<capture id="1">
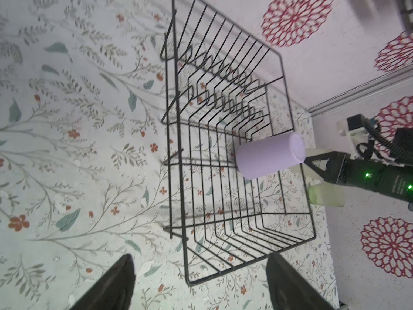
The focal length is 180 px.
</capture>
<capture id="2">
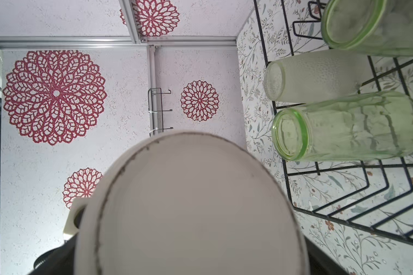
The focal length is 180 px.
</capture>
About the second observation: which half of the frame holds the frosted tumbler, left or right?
right
